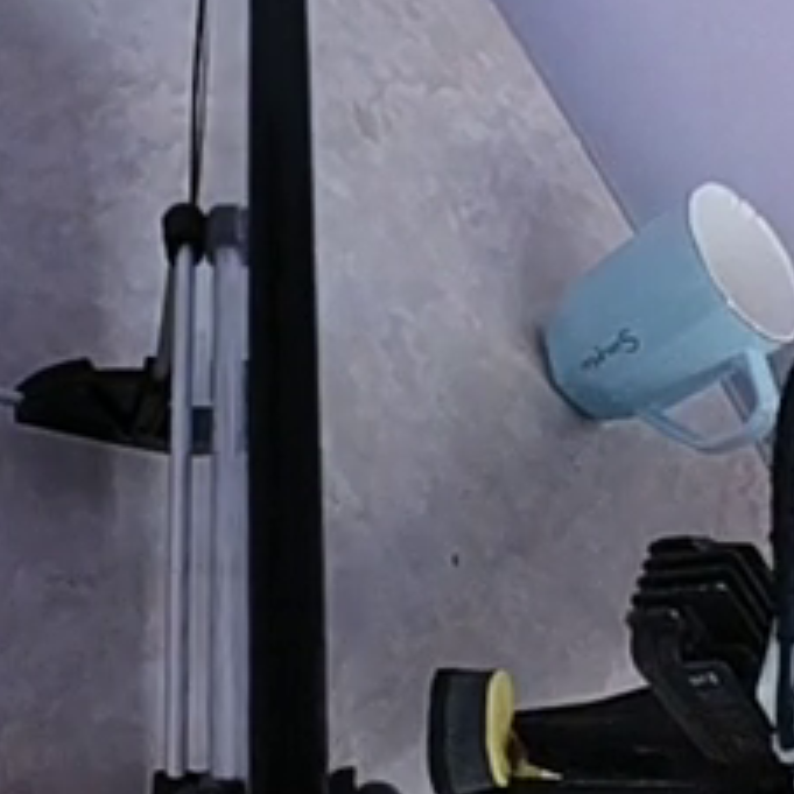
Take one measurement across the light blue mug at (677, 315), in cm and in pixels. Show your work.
Actual size: about 11.8 cm
Edge pixels: (643, 422), (719, 185)
Size in the image = sqrt((719 - 643)^2 + (422 - 185)^2) = 249 px
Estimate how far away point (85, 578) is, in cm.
39.4
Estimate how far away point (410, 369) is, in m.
0.538
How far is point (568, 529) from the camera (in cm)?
54.2
